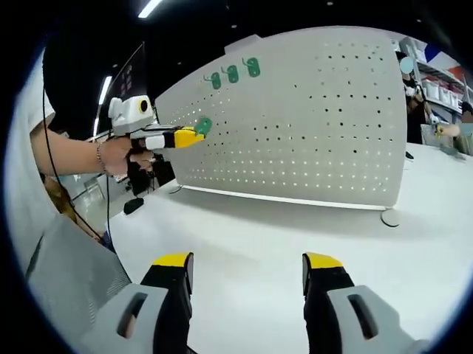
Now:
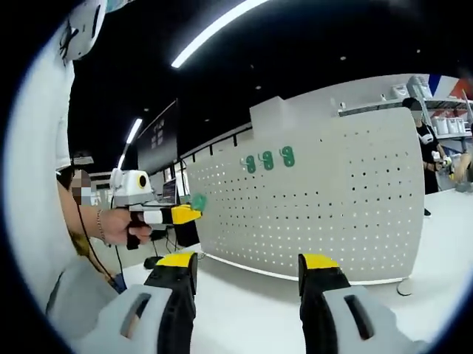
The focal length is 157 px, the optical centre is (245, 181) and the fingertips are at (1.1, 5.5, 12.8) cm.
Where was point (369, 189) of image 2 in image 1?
[344, 112]
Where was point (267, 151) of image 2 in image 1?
[232, 65]
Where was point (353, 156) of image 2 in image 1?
[325, 74]
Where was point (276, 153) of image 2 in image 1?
[240, 65]
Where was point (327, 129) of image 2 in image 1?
[295, 41]
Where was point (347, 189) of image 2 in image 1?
[320, 110]
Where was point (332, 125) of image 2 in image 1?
[301, 38]
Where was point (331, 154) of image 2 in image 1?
[300, 65]
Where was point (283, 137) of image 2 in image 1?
[248, 50]
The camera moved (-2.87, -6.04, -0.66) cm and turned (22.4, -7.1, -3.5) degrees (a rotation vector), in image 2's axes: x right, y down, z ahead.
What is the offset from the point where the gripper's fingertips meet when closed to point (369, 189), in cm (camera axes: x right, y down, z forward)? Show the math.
In image 1: (344, 112)
Lens distortion: too large to triangulate
Depth ≈ 22.9 cm
Right of the camera ≈ 23.5 cm
Down from the camera ≈ 1.5 cm
Offset = (right, down, depth) - fingertips = (23.5, 1.5, 22.9) - (1.1, 5.5, 12.8) = (22.4, -4.0, 10.1) cm
Between the fingers? no
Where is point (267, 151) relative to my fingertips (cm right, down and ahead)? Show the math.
In image 1: (232, 65)
Lens distortion: too large to triangulate
Depth ≈ 36.2 cm
Right of the camera ≈ 5.3 cm
Down from the camera ≈ -7.0 cm
Offset = (right, down, depth) - fingertips = (5.3, -7.0, 36.2) - (1.1, 5.5, 12.8) = (4.2, -12.5, 23.4) cm
Between the fingers? no
